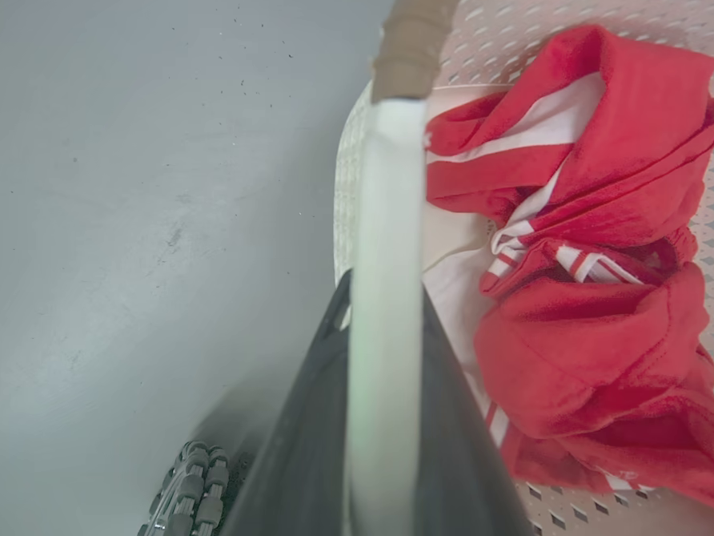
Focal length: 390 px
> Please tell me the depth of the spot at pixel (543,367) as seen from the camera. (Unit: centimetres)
approx. 19.2 cm
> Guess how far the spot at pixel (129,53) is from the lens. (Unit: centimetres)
approx. 39.4 cm
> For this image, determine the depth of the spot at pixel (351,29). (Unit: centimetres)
approx. 39.9 cm
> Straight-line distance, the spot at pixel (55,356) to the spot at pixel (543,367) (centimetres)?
approx. 47.5 cm
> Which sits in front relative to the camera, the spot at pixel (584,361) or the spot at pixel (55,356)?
the spot at pixel (584,361)
